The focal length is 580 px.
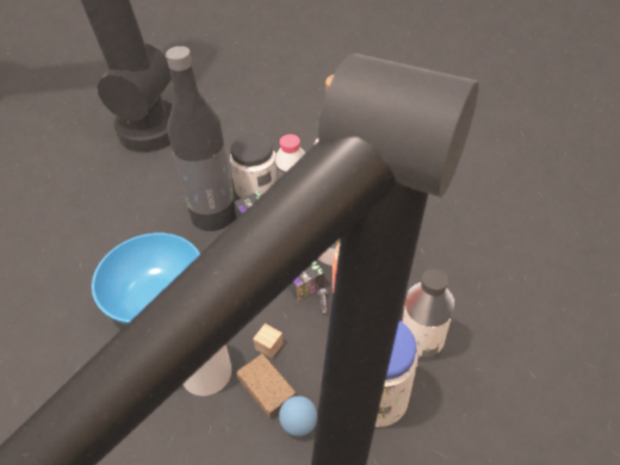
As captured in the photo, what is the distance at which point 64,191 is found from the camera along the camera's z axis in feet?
3.288

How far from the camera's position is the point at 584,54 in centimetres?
122.8

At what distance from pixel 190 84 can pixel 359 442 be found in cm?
53.0

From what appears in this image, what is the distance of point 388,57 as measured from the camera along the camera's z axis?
4.081 feet

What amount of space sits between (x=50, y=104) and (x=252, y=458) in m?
0.852

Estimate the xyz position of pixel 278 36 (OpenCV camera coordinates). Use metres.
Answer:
(-0.072, -0.447, 1.316)

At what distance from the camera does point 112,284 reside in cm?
84.0

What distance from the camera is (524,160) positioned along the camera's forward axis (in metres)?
1.020

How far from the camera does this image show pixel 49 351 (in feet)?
2.606

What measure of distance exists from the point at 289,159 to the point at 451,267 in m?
0.298

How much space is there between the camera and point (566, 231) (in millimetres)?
911

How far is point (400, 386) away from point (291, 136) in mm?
444

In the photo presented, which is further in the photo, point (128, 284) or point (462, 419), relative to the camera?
point (128, 284)

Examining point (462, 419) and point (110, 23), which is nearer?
point (462, 419)

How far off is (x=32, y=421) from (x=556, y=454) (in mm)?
612

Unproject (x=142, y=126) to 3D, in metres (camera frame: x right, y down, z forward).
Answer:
(-0.305, -0.192, 1.048)

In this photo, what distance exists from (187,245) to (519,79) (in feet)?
2.483

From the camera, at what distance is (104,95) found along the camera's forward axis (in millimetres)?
993

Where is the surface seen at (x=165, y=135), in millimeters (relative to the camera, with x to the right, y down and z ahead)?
(-264, -177, 1051)

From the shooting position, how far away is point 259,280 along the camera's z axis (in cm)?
25.5
